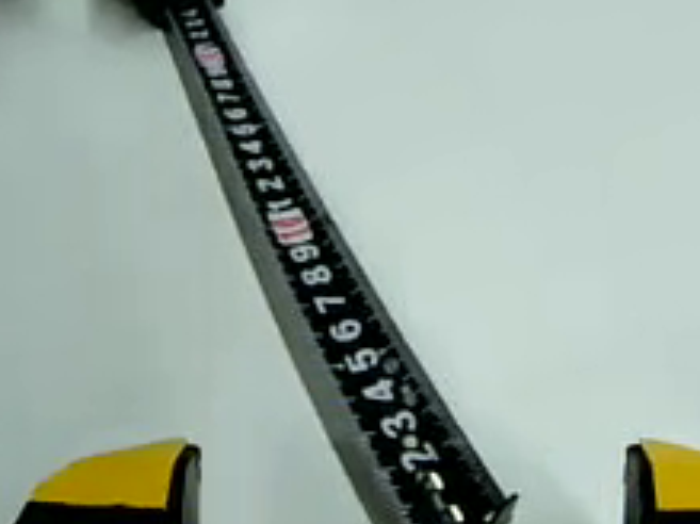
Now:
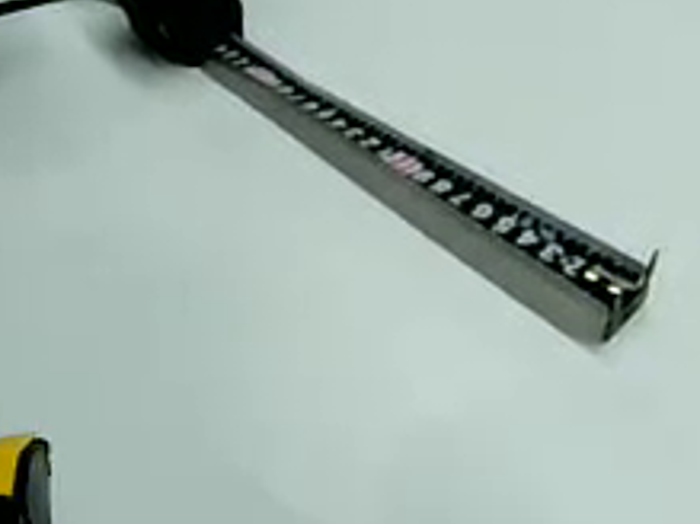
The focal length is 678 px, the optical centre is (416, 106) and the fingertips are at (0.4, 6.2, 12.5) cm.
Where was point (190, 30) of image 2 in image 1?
out of view
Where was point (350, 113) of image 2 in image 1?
[272, 135]
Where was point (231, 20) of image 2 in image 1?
out of view
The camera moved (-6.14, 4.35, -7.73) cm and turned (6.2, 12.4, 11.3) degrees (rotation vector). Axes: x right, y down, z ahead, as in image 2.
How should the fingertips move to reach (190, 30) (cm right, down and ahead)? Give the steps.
Same point in image 1: out of view, so can't triangulate
Depth by eye ≈ 33.6 cm
Right of the camera ≈ -11.7 cm
Down from the camera ≈ -4.0 cm
Offset = (right, down, depth) - fingertips = (-11.7, -4.0, 33.6) - (0.4, 6.2, 12.5) = (-12.1, -10.2, 21.1) cm
Would the fingertips close on that exact spot? no
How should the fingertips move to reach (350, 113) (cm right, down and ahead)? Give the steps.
Same point in image 1: (272, 135)
Lens distortion: small
Without the rotation = (272, 135) rotated by (-6.2, -12.4, -11.3) degrees = (123, 259)
Disparity in x = 123 - 350 = -227 px
Pixels from centre = 123 - 416 = -293 px
Depth = (focal length * move right - pixels from centre * move ahead) / disparity = (678 * (-6.14) - (-293) * (-7.73)) / (-227) = (-4162.92 - 2264.89) / (-227) = -6427.81 / (-227) = 28.3 cm
Right of the camera = (x - centre x) * depth / focal length = (350 - 416) * 28.3 / 678 = -2.8 cm
Down from the camera = (y - centre y) * depth / focal length = (113 - 106) * 28.3 / 678 = 0.3 cm
Offset = (right, down, depth) - fingertips = (-2.8, 0.3, 28.3) - (0.4, 6.2, 12.5) = (-3.2, -5.9, 15.8) cm
Would the fingertips close on that exact spot? no
